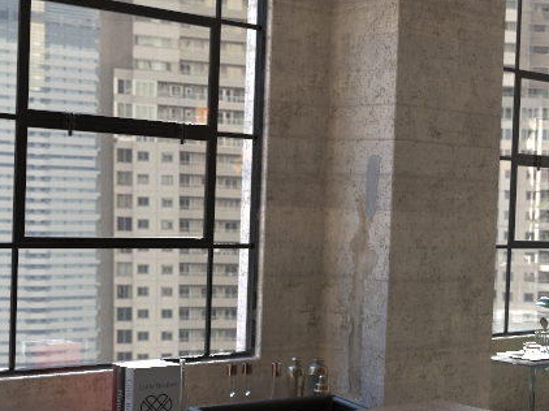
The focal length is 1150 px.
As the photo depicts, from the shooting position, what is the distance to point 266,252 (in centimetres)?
666

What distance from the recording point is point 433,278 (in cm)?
670

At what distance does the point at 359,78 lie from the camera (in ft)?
22.0

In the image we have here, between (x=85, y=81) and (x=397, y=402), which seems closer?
(x=85, y=81)

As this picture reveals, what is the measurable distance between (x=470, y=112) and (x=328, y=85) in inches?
34.0

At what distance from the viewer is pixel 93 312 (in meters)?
6.06

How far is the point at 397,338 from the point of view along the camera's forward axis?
6532 mm

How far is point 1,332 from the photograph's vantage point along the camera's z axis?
5765 mm

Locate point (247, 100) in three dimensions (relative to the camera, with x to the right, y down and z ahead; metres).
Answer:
(-0.15, -0.59, 6.64)

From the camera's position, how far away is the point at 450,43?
22.1 feet

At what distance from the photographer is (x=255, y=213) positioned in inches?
262

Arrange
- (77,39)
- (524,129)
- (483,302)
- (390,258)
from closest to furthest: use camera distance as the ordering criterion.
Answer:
(77,39), (390,258), (483,302), (524,129)

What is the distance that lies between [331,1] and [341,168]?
997mm

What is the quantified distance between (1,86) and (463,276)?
2.87m

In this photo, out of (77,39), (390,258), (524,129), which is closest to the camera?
(77,39)

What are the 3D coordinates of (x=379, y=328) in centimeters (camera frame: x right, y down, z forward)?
(60, 70, 653)

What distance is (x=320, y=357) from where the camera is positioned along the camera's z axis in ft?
22.7

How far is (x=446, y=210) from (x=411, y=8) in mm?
1189

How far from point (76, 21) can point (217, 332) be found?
1.86 meters

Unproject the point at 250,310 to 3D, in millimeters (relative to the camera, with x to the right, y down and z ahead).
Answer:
(-134, 604, 6678)

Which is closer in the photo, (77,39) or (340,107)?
(77,39)

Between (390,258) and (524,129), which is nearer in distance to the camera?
(390,258)

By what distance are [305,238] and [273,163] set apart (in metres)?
0.50
